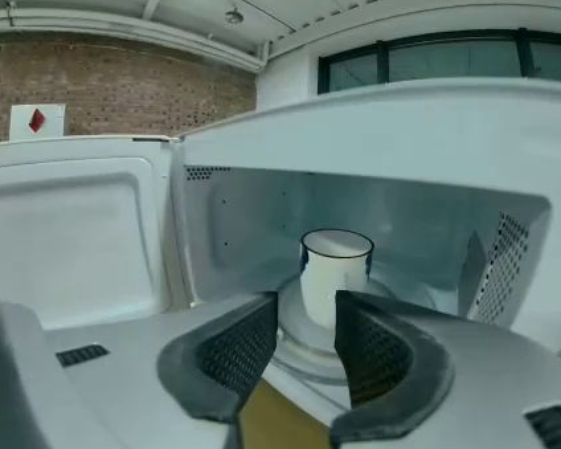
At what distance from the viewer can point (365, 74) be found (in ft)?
6.045

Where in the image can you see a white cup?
[335, 276]

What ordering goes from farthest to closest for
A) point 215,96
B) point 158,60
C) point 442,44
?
point 215,96 > point 158,60 > point 442,44

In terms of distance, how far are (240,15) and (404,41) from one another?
1.785m

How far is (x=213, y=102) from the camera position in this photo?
2.492m

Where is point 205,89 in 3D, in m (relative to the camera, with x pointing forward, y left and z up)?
(2.351, 1.090, 1.817)

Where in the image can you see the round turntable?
[308, 352]

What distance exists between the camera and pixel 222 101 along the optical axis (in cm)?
256.0

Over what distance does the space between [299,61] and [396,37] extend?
1.233 metres

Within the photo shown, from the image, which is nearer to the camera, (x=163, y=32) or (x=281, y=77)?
(x=163, y=32)

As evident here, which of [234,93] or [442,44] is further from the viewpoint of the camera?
[234,93]

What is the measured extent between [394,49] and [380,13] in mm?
476

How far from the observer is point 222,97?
253.9 cm

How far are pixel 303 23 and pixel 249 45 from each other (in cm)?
91.6

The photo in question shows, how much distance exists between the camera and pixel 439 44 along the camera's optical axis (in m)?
1.175

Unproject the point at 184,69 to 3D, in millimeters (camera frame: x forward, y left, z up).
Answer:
(2063, 1323, 1949)

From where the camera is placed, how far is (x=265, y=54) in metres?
2.243

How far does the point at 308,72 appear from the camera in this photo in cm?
204.3

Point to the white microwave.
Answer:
(414, 156)

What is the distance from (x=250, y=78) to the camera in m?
2.649
